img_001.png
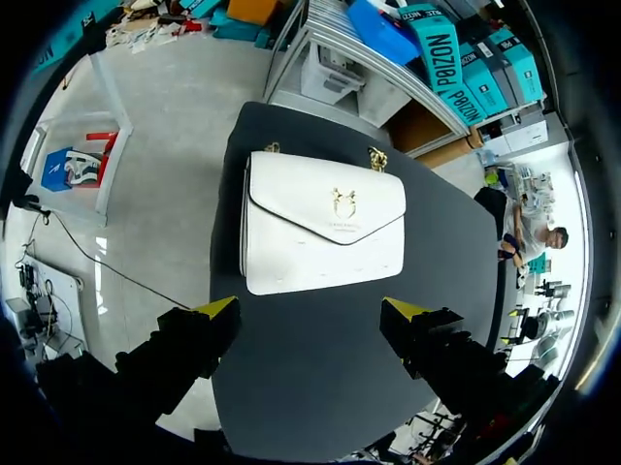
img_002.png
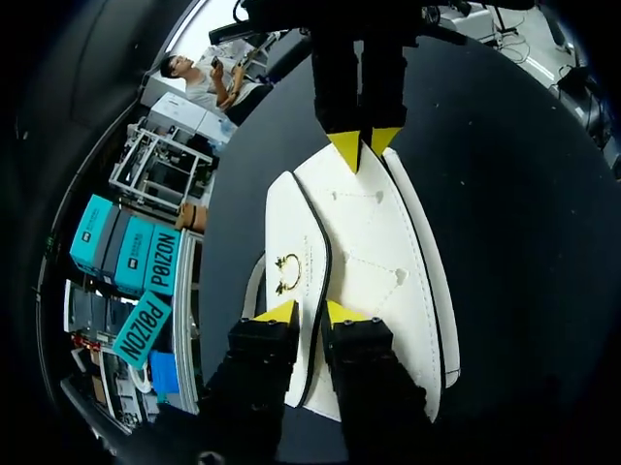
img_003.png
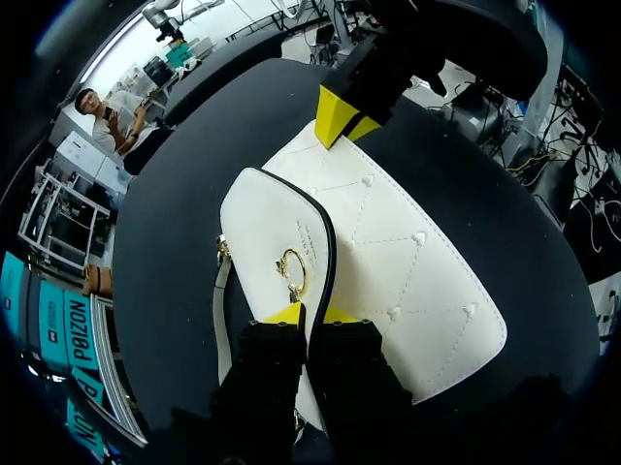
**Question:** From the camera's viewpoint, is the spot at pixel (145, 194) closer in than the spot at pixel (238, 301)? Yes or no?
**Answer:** No

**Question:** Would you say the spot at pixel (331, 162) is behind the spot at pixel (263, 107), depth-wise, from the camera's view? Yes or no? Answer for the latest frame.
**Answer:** No

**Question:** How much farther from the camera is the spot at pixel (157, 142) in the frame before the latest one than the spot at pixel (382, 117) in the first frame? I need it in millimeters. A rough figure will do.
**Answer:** 1347 mm

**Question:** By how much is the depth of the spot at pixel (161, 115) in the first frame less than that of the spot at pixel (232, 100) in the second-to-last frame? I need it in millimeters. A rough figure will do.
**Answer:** 520 mm

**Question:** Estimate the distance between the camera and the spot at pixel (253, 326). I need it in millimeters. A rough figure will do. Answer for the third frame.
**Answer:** ~87 mm

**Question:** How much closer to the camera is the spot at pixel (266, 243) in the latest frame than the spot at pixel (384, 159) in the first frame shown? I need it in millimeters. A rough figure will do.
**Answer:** 117 mm

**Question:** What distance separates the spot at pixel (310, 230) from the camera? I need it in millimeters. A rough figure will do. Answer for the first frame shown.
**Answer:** ~192 mm

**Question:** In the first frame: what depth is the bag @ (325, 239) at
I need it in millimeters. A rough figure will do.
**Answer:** ~199 mm

